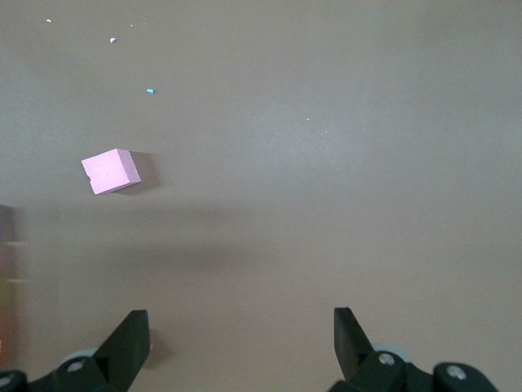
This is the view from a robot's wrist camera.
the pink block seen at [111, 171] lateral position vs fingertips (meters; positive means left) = 0.235
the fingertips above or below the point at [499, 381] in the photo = above
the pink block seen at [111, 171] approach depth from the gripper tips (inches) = 14.3
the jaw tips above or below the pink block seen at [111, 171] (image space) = below
